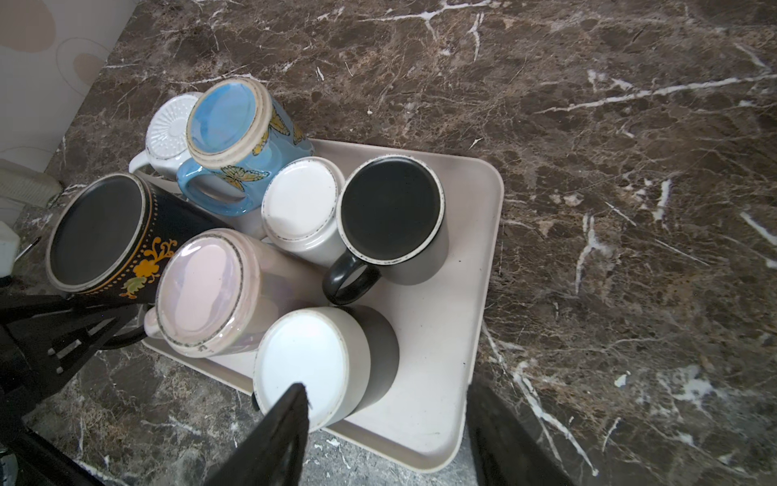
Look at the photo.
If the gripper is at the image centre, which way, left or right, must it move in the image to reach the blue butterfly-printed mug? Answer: Left
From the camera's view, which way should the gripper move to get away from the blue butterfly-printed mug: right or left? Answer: Right
